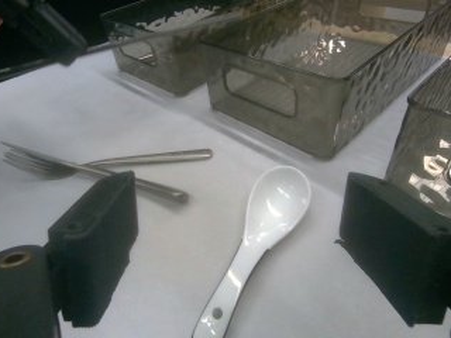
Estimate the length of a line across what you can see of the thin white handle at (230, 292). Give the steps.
Real size ~ 1.3 cm
Edge pixels: (219, 287), (239, 297)
Size in the image = sqrt((239 - 219)**2 + (297 - 287)**2) = 22 px
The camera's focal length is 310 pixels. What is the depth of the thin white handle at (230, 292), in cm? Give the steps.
Depth = focal length * real size / size in the image = 310 * 1.3 / 22 = 18.3 cm
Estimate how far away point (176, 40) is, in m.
0.333
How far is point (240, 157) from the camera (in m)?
0.282
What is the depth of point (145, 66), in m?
0.390
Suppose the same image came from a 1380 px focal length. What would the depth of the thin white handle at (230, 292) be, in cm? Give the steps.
Depth = focal length * real size / size in the image = 1380 * 1.3 / 22 = 81.5 cm
